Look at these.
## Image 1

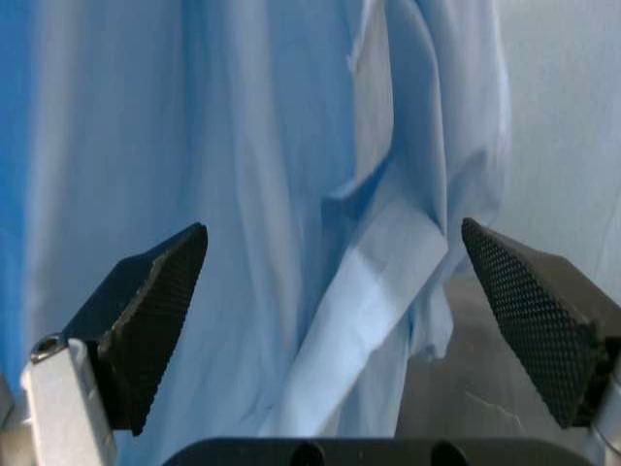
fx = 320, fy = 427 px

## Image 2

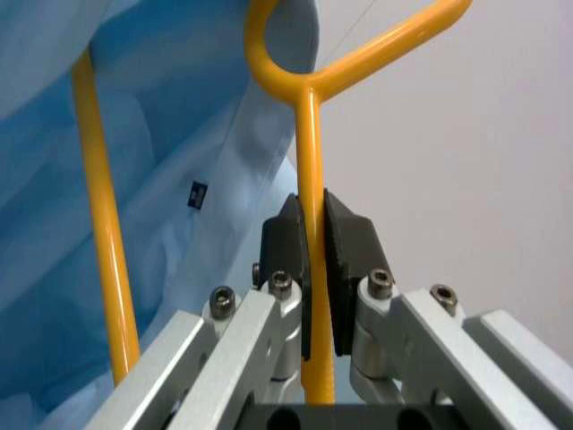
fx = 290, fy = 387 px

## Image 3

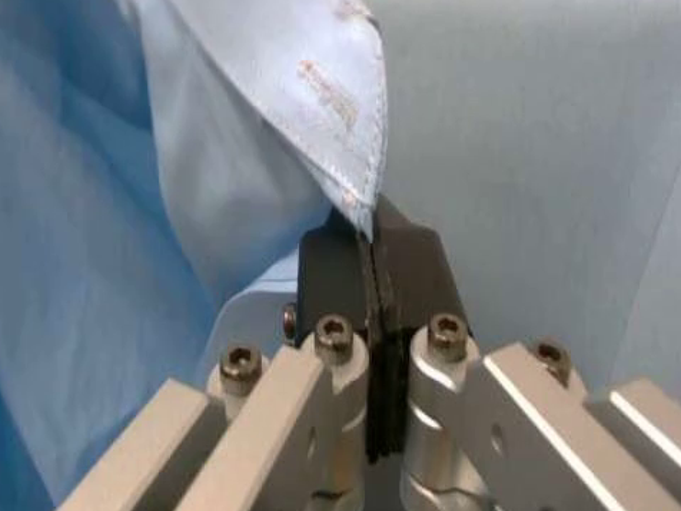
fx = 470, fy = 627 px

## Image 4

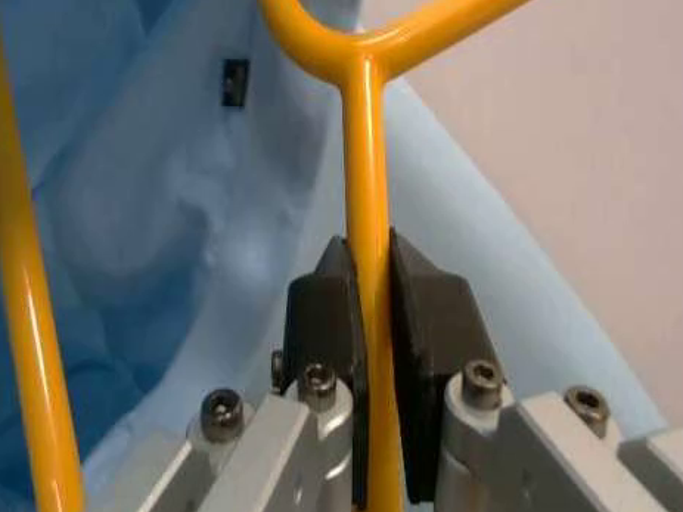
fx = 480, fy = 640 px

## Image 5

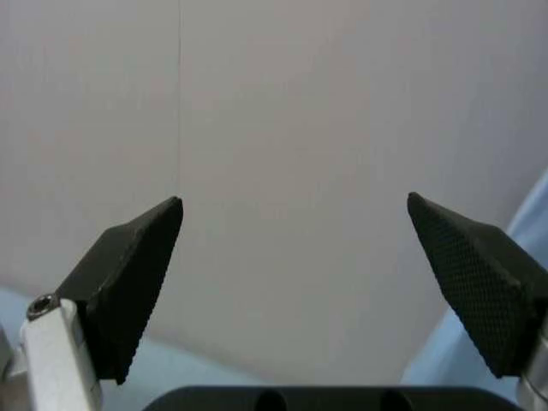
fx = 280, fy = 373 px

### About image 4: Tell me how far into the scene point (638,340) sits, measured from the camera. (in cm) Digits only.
54.5

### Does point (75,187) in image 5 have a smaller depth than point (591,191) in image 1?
no

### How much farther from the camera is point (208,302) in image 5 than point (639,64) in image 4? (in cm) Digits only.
12.6

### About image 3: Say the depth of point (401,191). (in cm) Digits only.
55.4

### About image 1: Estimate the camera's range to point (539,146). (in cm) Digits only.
44.9

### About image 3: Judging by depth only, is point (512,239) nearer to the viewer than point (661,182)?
no

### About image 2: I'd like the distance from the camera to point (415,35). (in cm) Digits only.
13.6

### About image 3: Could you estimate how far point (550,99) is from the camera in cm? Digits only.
45.8

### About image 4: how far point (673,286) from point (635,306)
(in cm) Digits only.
3.9

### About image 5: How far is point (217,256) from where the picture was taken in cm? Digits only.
60.3

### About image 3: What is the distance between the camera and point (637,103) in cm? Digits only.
43.1

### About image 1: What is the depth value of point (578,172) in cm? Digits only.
43.9

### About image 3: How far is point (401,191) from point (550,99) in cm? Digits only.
17.2

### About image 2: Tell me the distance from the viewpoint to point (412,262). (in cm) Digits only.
56.4

